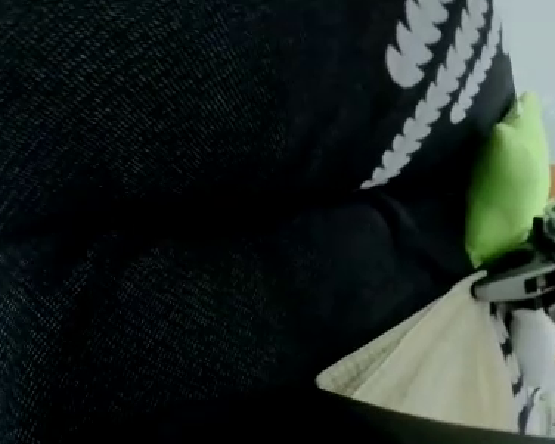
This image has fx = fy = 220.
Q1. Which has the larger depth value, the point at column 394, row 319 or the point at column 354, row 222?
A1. The point at column 354, row 222

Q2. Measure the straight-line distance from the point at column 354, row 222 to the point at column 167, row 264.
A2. About 0.159 metres

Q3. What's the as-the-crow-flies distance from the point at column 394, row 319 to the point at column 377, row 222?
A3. About 0.098 metres

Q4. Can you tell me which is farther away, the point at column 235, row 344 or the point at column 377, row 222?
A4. The point at column 377, row 222

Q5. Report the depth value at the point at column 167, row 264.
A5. About 0.105 metres

